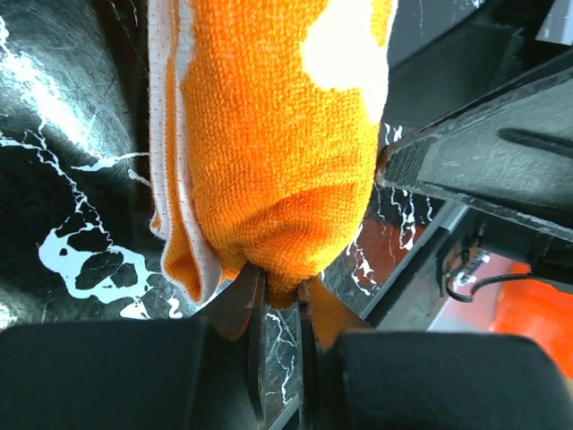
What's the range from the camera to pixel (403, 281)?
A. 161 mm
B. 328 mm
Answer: B
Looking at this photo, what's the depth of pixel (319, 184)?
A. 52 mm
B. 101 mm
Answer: B
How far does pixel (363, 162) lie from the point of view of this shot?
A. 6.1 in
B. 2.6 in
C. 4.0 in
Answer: C
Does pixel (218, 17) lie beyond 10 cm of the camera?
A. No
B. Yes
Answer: A
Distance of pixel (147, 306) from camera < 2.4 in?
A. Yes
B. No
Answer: B
